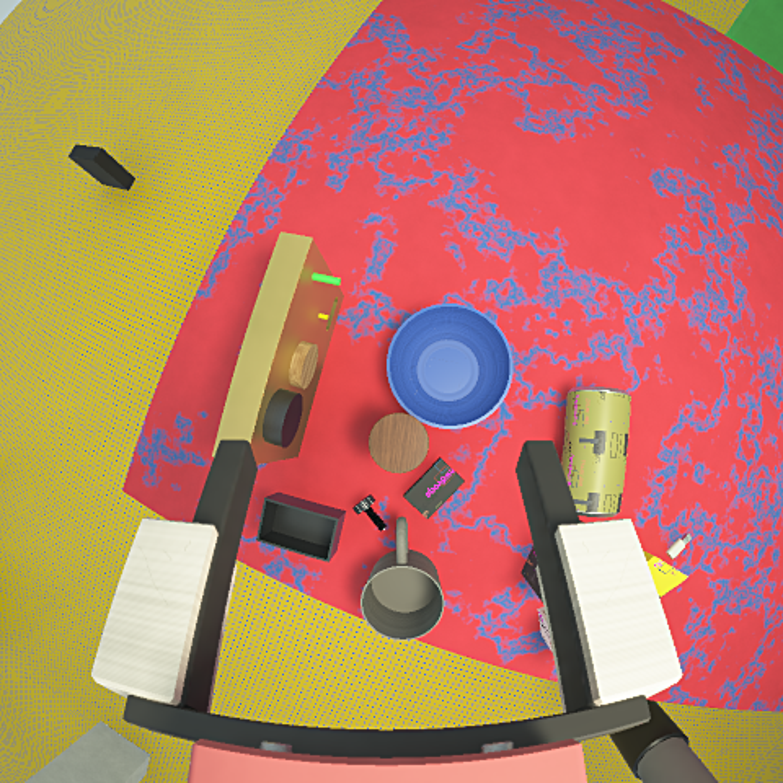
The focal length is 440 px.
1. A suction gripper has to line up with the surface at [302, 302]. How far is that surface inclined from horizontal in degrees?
approximately 90 degrees
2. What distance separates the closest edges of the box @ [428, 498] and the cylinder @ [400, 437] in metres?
approximately 0.013 m
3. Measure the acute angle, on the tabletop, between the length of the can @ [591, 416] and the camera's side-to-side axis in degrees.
approximately 84 degrees
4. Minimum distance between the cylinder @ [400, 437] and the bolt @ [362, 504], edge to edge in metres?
approximately 0.037 m
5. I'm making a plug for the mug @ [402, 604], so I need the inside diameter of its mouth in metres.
approximately 0.073 m
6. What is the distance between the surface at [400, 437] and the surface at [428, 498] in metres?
approximately 0.093 m
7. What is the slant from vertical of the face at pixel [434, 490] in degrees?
approximately 90 degrees
